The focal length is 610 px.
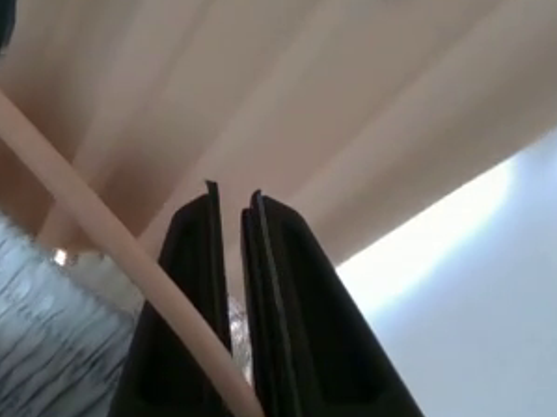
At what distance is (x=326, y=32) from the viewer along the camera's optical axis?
0.800 m

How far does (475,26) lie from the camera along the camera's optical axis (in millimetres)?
829

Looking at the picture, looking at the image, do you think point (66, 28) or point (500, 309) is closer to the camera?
point (66, 28)

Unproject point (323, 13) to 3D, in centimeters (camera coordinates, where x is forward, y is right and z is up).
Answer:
(77.2, 5.1, 23.6)

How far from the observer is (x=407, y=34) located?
82.2 centimetres

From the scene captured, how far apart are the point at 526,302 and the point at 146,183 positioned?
0.616 m

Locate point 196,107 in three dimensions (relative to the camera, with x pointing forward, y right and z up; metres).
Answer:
(0.883, -0.120, 0.145)

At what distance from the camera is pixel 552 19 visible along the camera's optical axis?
0.820 m

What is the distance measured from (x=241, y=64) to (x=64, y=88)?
24.4 cm

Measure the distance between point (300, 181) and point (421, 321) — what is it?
30.9cm

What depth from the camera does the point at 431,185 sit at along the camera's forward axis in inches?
40.78

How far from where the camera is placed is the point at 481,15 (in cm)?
81.5

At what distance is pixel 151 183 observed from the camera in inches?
40.55

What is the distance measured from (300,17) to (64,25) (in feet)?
0.950

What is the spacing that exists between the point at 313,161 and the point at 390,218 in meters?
0.212

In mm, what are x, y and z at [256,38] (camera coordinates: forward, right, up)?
(788, -31, 214)

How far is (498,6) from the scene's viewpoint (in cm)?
80.4

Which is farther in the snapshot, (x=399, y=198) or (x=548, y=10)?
(x=399, y=198)

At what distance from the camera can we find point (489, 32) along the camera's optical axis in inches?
32.94

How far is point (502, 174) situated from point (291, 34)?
437 mm
